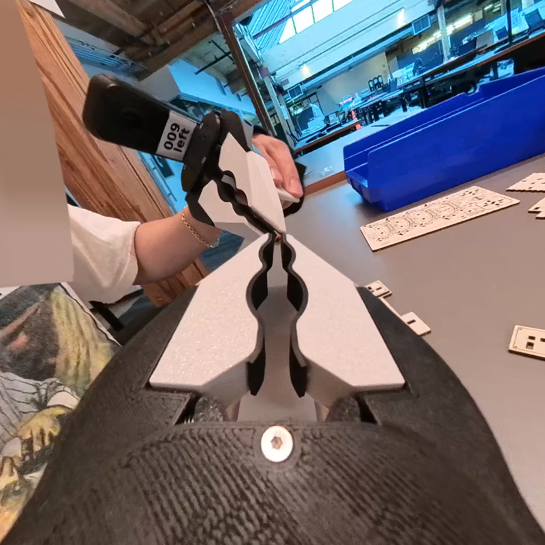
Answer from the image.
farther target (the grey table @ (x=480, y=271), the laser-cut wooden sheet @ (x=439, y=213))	The laser-cut wooden sheet
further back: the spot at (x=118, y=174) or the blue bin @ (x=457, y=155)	The spot at (x=118, y=174)
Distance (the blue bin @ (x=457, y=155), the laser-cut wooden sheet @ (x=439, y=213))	11 centimeters
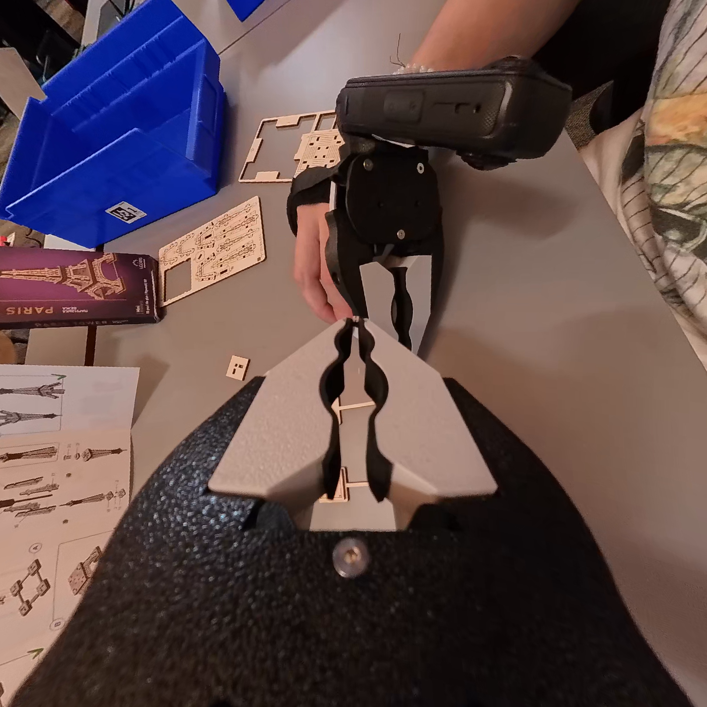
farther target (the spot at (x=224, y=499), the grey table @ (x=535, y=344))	The grey table @ (x=535, y=344)
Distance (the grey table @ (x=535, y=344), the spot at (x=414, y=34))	36 centimeters
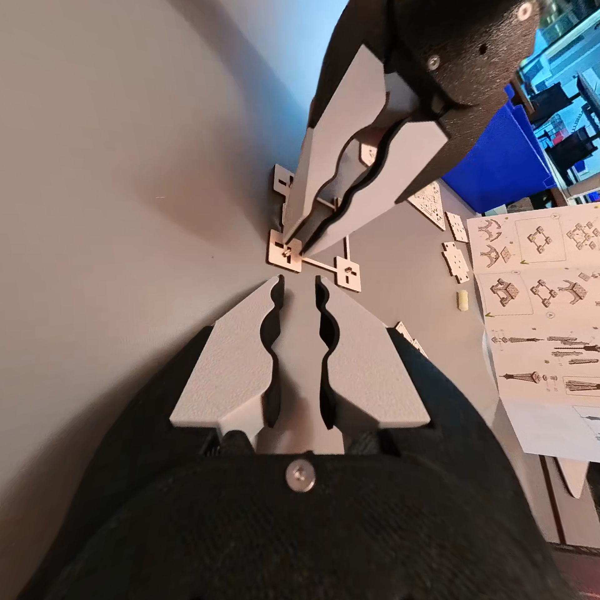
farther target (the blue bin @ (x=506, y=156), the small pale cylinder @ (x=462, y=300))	The blue bin
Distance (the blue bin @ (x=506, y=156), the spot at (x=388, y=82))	33 centimeters
